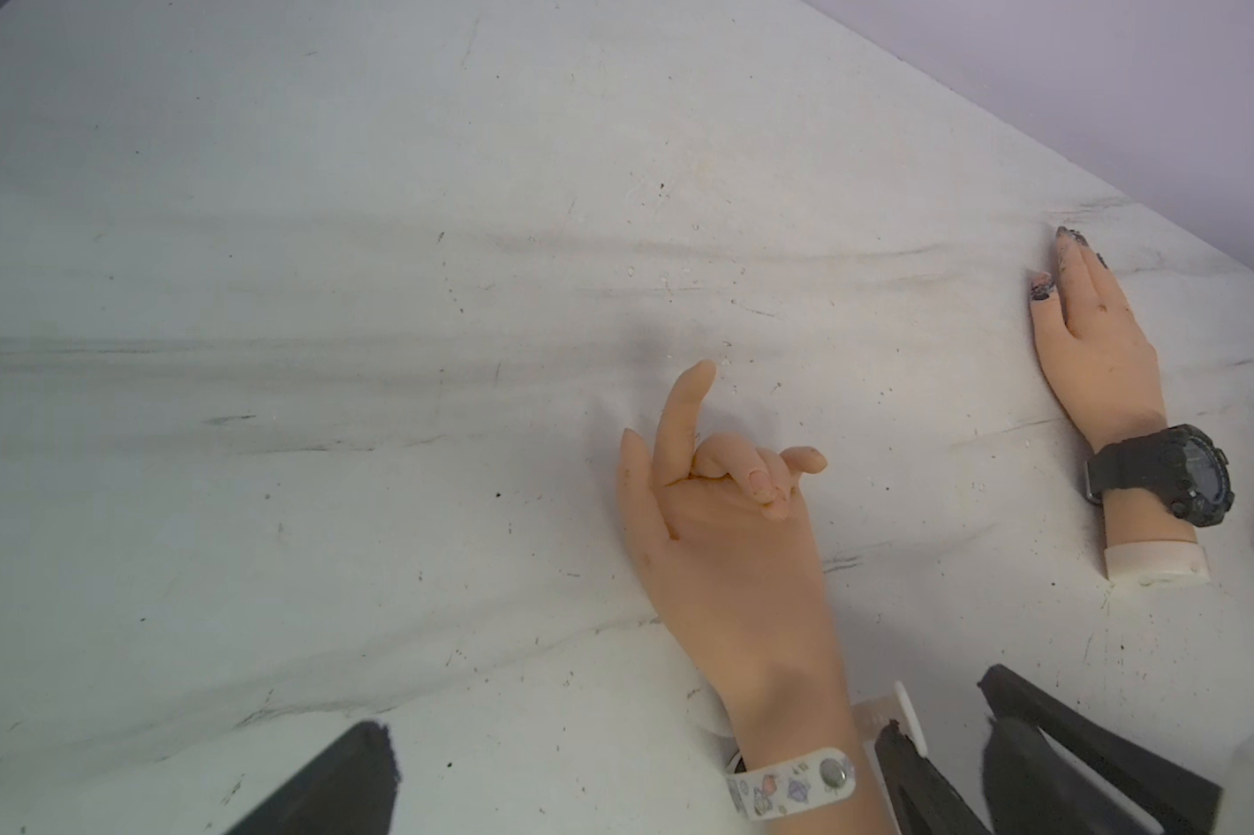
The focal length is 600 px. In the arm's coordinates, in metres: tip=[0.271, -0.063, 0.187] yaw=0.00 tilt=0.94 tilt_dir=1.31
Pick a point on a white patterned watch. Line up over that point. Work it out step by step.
White patterned watch: at (793, 781)
Going straight down, the gripper lands at: (552, 727)
Error right in the image ≈ 0.082 m
Error up in the image ≈ -0.017 m
Image right, in the arm's axes = (cos(yaw), sin(yaw)) = (cos(0.00), sin(0.00)) = (1.000, 0.000)
Image up, in the arm's axes = (-sin(yaw), cos(yaw)) = (0.000, 1.000)
Move = error right × image right + error up × image up = 0.082 × (1.000, 0.000) + (-0.017) × (0.000, 1.000) = (0.082, -0.017) m
New position = tip + move = (0.271, -0.063) + (0.082, -0.017) = (0.353, -0.080) m
Distance to move = √(0.082² + (-0.017)²) = 0.084 m
Already lined up (within 0.02 m)? 0.084 ≥ 0.02, so no
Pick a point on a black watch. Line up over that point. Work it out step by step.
Black watch: at (1163, 474)
Going straight down, the gripper lands at: (552, 727)
Error right in the image ≈ 0.321 m
Error up in the image ≈ 0.118 m
Image right, in the arm's axes = (cos(yaw), sin(yaw)) = (cos(0.00), sin(0.00)) = (1.000, 0.000)
Image up, in the arm's axes = (-sin(yaw), cos(yaw)) = (0.000, 1.000)
Move = error right × image right + error up × image up = 0.321 × (1.000, 0.000) + 0.118 × (0.000, 1.000) = (0.321, 0.118) m
New position = tip + move = (0.271, -0.063) + (0.321, 0.118) = (0.592, 0.055) m
Distance to move = √(0.321² + 0.118²) = 0.342 m
Already lined up (within 0.02 m)? 0.342 ≥ 0.02, so no
